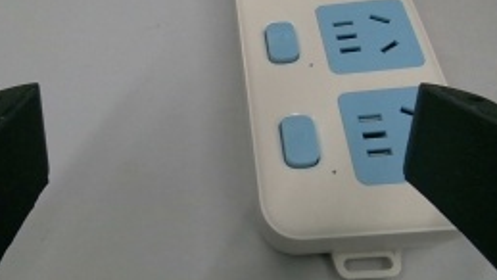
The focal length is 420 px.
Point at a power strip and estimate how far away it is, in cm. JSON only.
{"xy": [340, 62], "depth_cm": 15.4}
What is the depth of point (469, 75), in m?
0.18
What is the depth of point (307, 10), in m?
0.17
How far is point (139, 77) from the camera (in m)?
0.20
